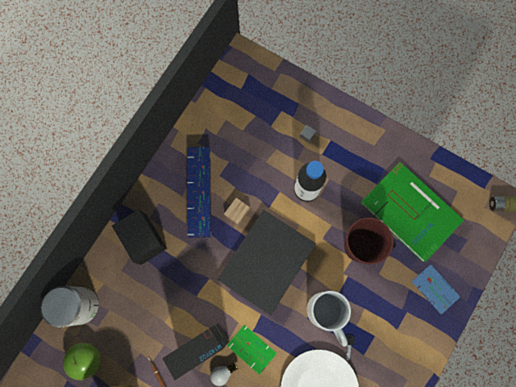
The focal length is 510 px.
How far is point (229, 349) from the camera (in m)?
1.009
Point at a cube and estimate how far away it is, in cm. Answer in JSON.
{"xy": [307, 134], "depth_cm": 107.6}
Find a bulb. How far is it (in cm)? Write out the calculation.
Location: (222, 374)
Edge pixels: (212, 382), (232, 363)
Apparent size = sqrt((232 - 212)**2 + (382 - 363)**2) = 28 px
Actual size ~ 5.2 cm
Distance = focal length * actual size / apparent size = 510 * 5.2 / 28 = 94.7 cm
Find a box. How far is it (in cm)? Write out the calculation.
Location: (196, 351)
Edge pixels: (189, 341), (202, 361)
Apparent size = sqrt((202 - 189)**2 + (361 - 341)**2) = 24 px
Actual size ~ 4.0 cm
Distance = focal length * actual size / apparent size = 510 * 4.0 / 24 = 85.0 cm
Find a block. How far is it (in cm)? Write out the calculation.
Location: (237, 211)
Edge pixels: (230, 220), (243, 203)
Apparent size = sqrt((243 - 230)**2 + (220 - 203)**2) = 21 px
Actual size ~ 4.3 cm
Distance = focal length * actual size / apparent size = 510 * 4.3 / 21 = 104.4 cm
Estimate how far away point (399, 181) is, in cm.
106.3
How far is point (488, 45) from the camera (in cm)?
196.8
